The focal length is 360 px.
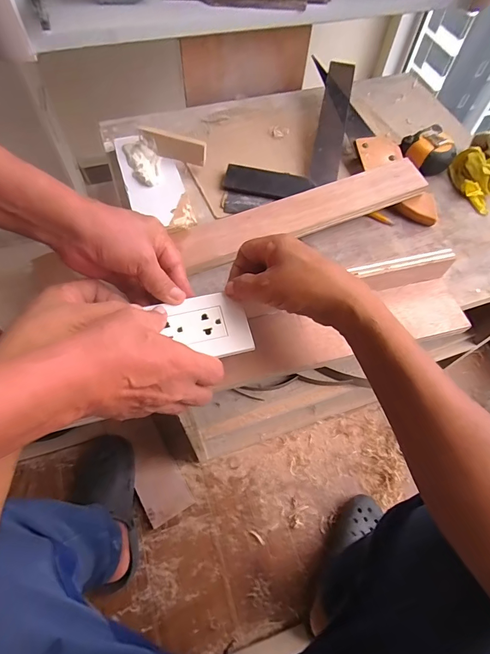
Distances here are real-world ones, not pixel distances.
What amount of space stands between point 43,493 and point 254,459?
0.451 m

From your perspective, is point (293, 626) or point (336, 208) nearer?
point (336, 208)

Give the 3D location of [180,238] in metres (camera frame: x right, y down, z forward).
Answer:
(-0.084, -0.115, 0.468)

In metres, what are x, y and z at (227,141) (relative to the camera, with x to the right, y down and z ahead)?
(-0.028, -0.300, 0.585)

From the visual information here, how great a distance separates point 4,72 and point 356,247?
0.841 metres

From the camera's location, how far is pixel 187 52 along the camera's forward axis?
1.961 feet

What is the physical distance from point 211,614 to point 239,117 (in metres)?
0.912

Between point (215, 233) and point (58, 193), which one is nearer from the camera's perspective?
point (58, 193)

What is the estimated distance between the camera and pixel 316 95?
65.7 cm

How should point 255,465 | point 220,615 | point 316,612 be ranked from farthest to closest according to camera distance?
1. point 255,465
2. point 220,615
3. point 316,612

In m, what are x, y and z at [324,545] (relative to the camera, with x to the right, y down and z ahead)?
(0.166, 0.452, 0.749)

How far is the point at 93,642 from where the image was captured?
33.8cm

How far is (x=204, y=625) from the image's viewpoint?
67.5 centimetres

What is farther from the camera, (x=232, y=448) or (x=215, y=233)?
(x=232, y=448)

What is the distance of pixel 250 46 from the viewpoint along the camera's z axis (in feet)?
2.031

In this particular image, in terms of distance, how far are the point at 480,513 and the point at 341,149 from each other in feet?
1.667

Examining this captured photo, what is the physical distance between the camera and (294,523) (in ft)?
2.503

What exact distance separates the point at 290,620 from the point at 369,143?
0.860m

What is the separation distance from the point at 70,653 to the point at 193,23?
78.5 centimetres

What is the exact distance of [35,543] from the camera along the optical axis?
1.165ft

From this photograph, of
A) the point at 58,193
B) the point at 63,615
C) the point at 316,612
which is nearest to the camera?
the point at 58,193

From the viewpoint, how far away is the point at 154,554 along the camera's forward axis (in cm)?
72.7

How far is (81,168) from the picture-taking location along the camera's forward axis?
115.5cm
